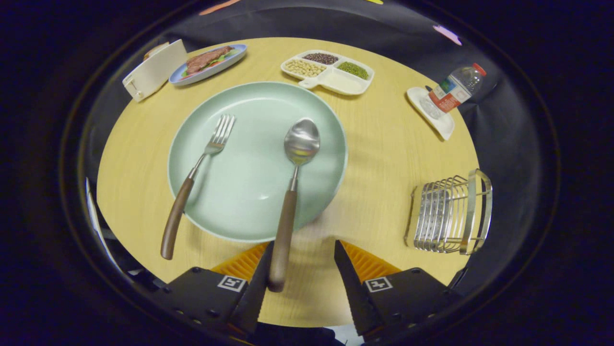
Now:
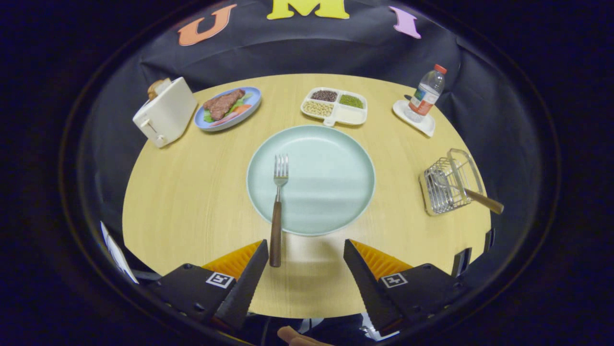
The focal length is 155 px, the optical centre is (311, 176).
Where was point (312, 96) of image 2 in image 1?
[304, 56]
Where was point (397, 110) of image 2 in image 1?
[412, 97]
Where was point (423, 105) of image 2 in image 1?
[448, 98]
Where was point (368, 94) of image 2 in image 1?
[380, 69]
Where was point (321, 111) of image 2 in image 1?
[306, 71]
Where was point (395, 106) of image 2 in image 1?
[410, 91]
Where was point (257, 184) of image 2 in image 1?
[188, 151]
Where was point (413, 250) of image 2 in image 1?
hidden
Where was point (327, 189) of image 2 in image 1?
[266, 173]
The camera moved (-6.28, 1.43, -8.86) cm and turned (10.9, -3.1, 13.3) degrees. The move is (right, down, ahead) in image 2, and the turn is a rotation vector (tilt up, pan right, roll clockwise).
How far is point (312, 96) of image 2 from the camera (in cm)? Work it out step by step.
Same point in image 1: (304, 56)
Lens distortion: too large to triangulate
Estimated depth ≈ 37.1 cm
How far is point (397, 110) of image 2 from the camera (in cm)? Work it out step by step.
Same point in image 1: (412, 97)
Lens distortion: too large to triangulate
Estimated depth ≈ 35.6 cm
